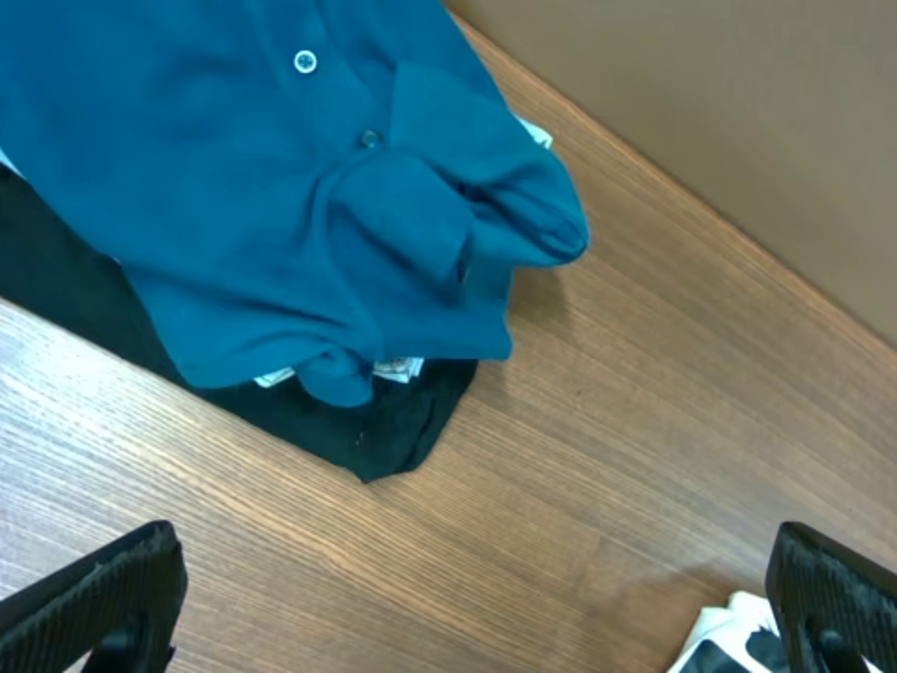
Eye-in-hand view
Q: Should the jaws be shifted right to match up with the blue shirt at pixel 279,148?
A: No.
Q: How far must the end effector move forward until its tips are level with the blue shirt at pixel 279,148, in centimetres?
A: 22.6
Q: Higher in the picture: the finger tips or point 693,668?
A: The finger tips.
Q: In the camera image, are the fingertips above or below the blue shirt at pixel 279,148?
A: Below.
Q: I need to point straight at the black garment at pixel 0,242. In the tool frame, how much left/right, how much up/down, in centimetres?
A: left: 25.6, down: 2.3
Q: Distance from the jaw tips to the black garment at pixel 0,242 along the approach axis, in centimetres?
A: 23.9
